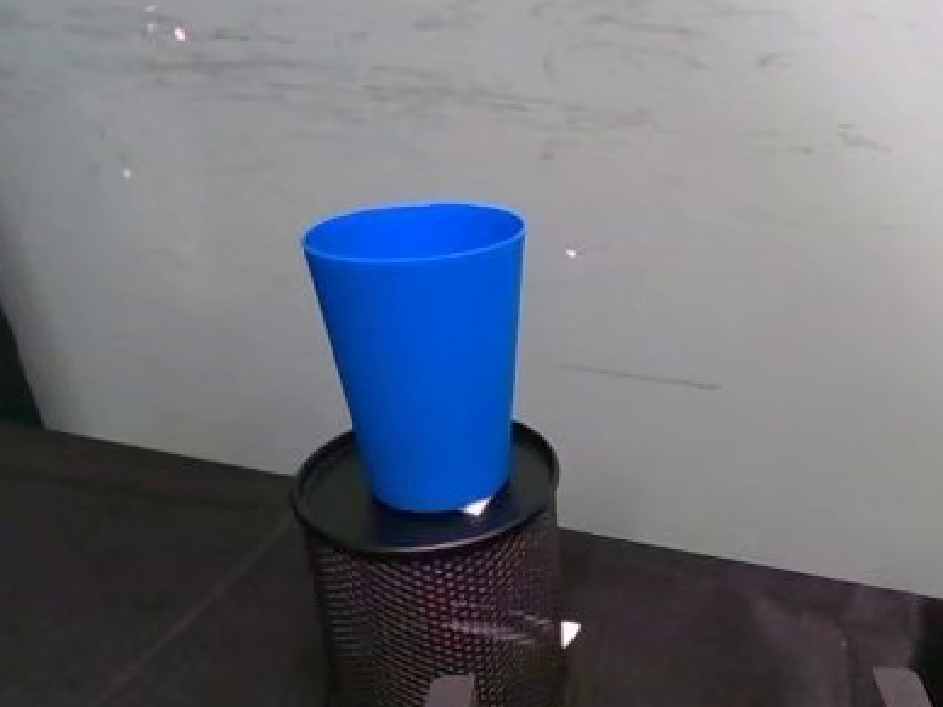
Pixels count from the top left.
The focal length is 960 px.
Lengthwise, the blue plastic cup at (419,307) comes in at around 3.8 inches.
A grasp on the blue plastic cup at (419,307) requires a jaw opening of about 2.0 inches.
